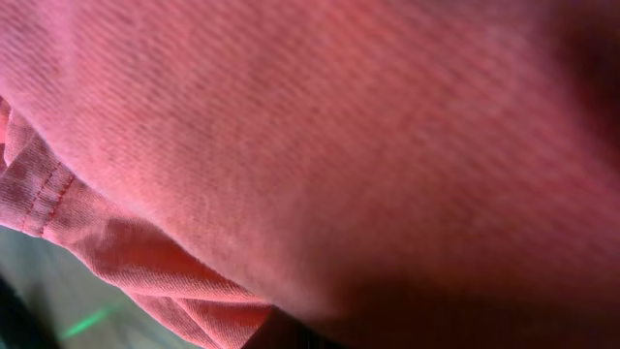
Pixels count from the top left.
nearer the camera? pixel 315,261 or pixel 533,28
Pixel 533,28

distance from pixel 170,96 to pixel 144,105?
7 mm

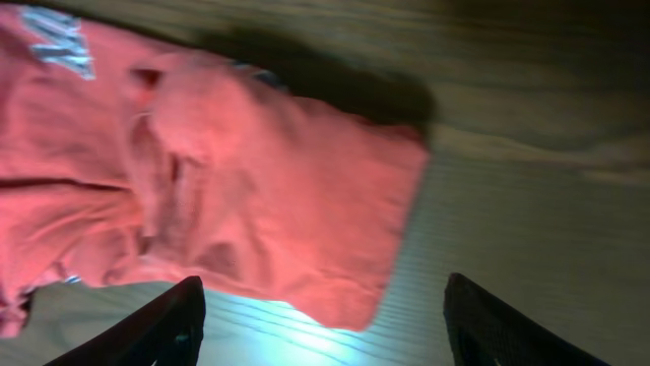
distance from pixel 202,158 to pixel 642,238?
289 mm

